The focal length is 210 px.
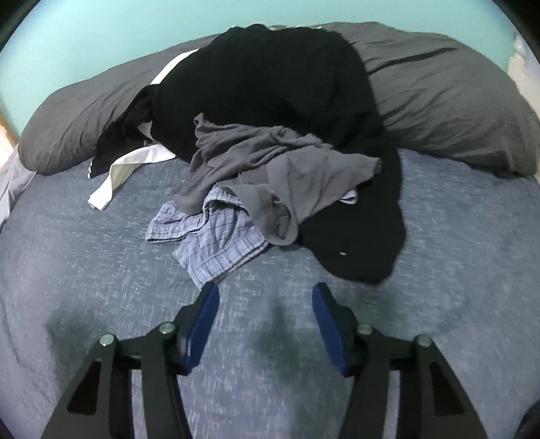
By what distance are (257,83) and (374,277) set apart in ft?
0.999

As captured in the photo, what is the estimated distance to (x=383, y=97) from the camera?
0.872ft

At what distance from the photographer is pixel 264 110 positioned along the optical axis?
0.286m

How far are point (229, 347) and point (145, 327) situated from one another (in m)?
0.105

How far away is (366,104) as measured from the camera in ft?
0.863

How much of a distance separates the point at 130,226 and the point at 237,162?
198 mm

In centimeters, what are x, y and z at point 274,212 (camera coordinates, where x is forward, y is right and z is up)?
(22.6, 0.4, 0.7)

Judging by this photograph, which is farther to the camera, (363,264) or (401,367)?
(363,264)

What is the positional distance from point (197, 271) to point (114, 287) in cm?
13.8

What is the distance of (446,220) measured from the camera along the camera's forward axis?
0.241 m

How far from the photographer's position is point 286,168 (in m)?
0.246

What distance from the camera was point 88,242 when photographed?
0.882ft

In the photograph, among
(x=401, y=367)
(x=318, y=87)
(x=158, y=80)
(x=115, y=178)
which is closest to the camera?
(x=401, y=367)

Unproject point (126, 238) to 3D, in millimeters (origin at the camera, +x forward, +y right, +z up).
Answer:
(269, -216, -25)

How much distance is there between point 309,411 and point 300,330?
0.088 meters

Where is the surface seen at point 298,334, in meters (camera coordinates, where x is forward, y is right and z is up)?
(0.189, 0.029, -0.114)

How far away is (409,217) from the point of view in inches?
9.98

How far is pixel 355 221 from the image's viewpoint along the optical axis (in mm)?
239

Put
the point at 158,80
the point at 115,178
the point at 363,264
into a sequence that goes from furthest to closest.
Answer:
the point at 115,178 > the point at 158,80 > the point at 363,264

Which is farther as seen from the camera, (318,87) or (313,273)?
(318,87)

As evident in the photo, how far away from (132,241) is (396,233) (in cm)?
35.7

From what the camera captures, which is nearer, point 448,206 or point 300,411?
point 300,411

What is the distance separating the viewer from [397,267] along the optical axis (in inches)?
8.55
